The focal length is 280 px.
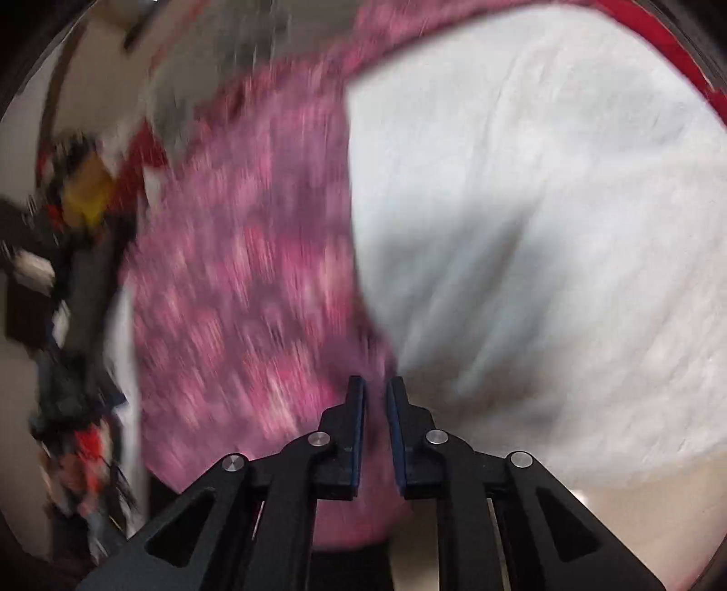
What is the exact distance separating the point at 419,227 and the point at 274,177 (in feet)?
0.51

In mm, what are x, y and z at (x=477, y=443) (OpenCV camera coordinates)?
(64, 79, 141)

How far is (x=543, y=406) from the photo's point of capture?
12.1 cm

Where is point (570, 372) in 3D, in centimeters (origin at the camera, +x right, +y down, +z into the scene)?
(10.2, 3.2, 11.2)

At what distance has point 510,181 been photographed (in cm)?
13.4

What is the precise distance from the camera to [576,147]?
0.11 meters

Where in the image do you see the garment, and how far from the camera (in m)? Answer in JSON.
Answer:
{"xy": [236, 282], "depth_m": 0.223}

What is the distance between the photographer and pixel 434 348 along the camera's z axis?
15.3 centimetres

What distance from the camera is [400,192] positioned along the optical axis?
172 mm

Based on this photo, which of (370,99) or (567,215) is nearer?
(567,215)

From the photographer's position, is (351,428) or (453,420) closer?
(351,428)

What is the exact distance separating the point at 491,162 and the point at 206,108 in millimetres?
494

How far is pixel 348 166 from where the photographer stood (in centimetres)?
20.2

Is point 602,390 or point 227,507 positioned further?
point 602,390

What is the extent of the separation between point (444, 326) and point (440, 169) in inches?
3.92

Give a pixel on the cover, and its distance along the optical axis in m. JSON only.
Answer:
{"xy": [545, 237], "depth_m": 0.122}

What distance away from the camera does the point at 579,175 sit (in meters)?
0.11

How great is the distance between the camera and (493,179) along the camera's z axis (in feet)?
0.46

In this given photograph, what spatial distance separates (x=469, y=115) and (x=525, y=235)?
0.329ft
